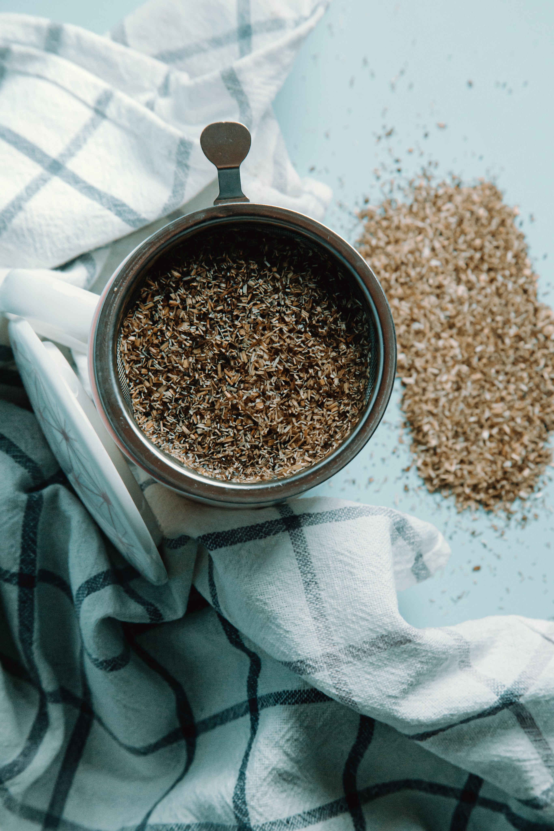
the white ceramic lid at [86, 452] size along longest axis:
83 millimetres
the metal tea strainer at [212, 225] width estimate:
78 millimetres
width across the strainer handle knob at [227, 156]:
10 millimetres
